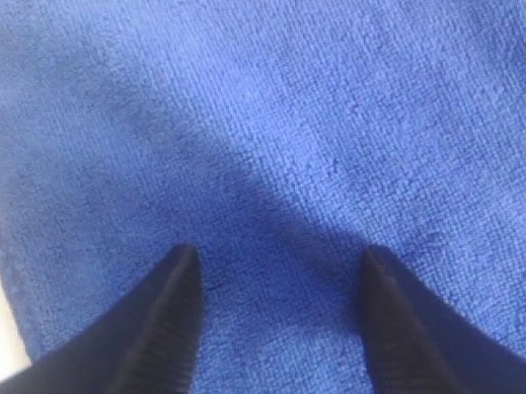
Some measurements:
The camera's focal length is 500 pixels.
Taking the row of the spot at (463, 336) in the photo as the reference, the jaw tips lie above it.
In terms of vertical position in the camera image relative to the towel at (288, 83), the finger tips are further down.
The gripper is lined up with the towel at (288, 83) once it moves 1 millimeter right and 48 millimeters up.
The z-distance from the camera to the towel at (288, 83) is 120 millimeters.
